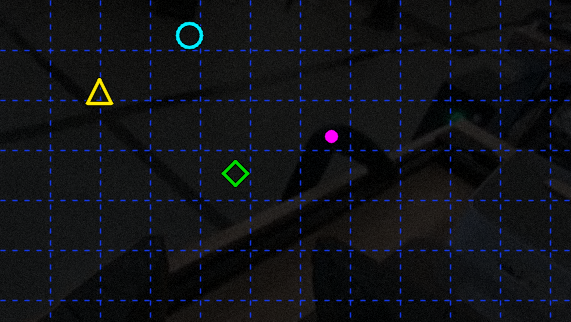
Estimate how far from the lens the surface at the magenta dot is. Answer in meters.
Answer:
Approximately 0.61 m.
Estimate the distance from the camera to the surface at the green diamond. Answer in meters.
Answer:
Approximately 2.16 m.
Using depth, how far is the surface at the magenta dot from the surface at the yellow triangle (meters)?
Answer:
Approximately 1.99 m.
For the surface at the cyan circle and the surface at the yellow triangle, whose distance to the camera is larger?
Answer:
The surface at the cyan circle.
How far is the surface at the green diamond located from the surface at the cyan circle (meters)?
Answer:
Approximately 1.40 m.
